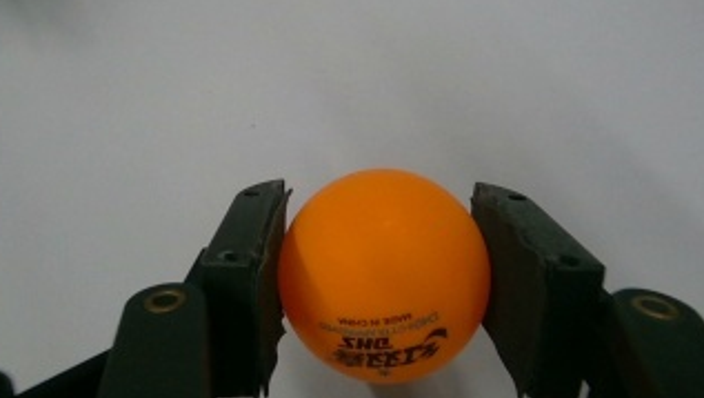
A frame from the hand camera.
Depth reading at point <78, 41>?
185 mm

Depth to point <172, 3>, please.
191 mm

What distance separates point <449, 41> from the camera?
175 mm

